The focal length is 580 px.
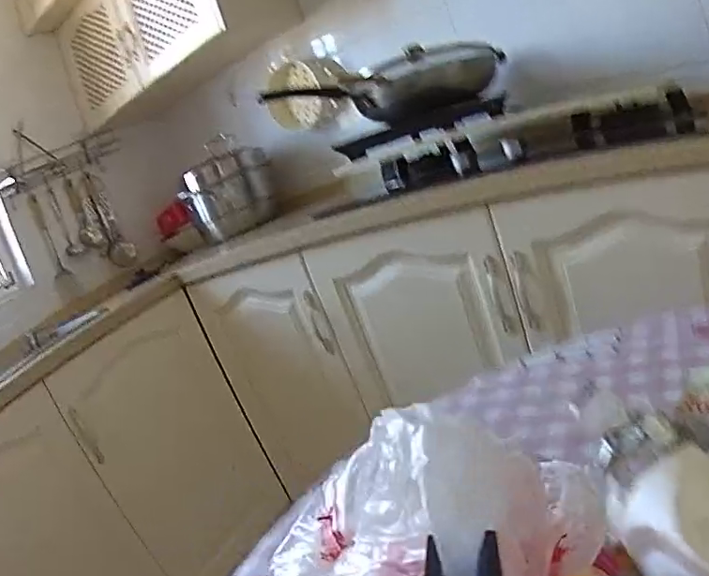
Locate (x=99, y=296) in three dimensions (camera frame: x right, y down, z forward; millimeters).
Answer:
(-850, -7, 1799)

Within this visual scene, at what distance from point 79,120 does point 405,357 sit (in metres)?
1.491

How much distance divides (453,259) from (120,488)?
0.873 m

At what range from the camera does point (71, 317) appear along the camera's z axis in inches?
67.28

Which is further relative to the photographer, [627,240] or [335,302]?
[335,302]

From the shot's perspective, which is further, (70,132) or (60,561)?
(70,132)

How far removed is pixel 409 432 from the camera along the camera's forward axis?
0.135 m

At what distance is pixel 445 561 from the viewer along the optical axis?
10.8 cm

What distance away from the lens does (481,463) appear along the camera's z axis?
12.8 cm

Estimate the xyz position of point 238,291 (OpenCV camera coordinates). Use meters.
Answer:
(-0.265, 0.003, 1.311)

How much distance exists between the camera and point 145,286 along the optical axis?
4.524 feet

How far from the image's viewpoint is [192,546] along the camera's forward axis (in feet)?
4.230

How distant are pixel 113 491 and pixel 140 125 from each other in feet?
4.508

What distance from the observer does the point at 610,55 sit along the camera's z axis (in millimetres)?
1193

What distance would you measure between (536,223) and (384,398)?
0.524 meters

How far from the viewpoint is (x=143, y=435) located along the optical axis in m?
1.249

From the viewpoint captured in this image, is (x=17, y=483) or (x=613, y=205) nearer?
(x=613, y=205)

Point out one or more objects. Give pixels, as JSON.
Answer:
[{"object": "clear plastic bag", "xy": [411, 522]}]
